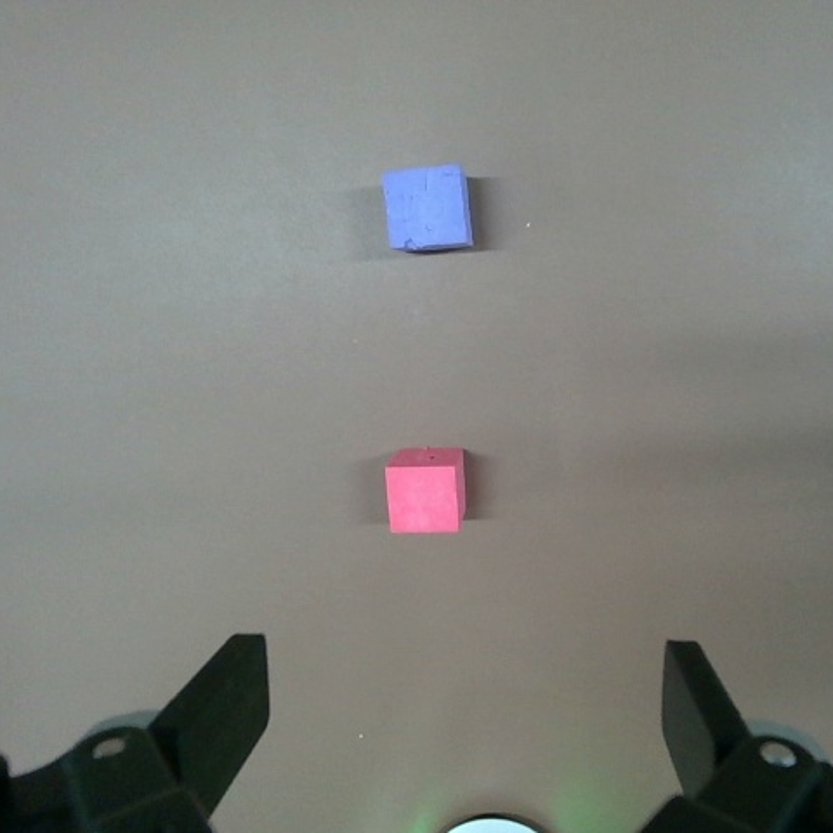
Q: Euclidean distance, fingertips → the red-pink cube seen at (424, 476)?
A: Distance is 41.2 centimetres.
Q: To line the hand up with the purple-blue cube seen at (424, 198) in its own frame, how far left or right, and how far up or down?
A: Shift 5.6 centimetres to the left and 20.5 centimetres up.
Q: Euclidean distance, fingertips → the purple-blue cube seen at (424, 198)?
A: Distance is 43.2 centimetres.
